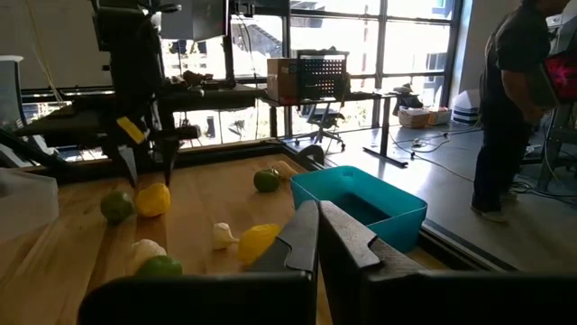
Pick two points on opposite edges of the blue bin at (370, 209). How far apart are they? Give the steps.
Physical size ≈ 20.2 cm
Edge pixels: (296, 175), (420, 227)
Apparent size = √((420 - 296)² + (227 - 175)²) = 134 px
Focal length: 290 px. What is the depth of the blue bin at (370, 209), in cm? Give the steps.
Depth = focal length × physical size / apparent size = 290 × 20.2 / 134 = 43.7 cm
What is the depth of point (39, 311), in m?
0.303
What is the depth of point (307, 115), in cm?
367.9
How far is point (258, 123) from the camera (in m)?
3.396
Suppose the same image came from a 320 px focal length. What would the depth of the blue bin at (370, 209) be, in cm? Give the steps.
Depth = focal length × physical size / apparent size = 320 × 20.2 / 134 = 48.2 cm
